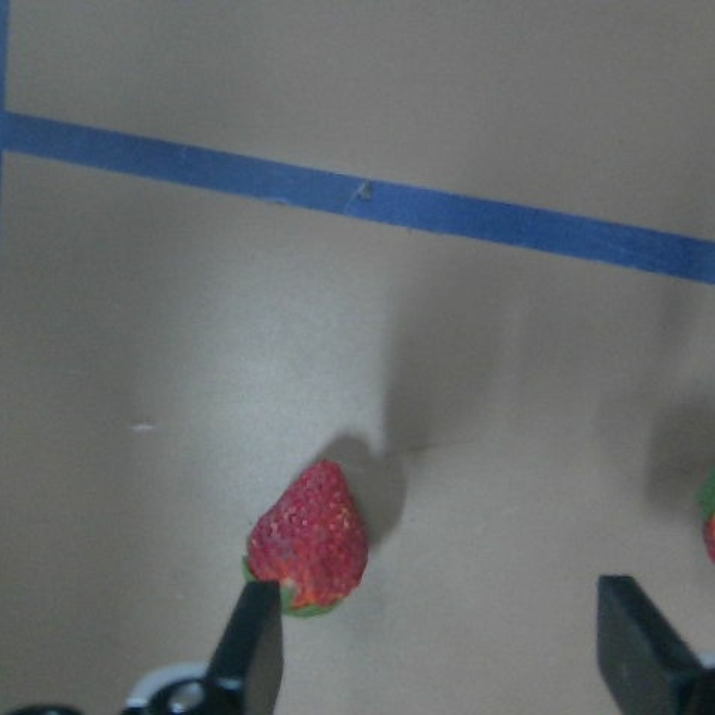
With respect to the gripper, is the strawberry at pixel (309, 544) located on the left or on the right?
Left
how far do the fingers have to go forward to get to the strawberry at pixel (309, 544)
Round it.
1 centimetre
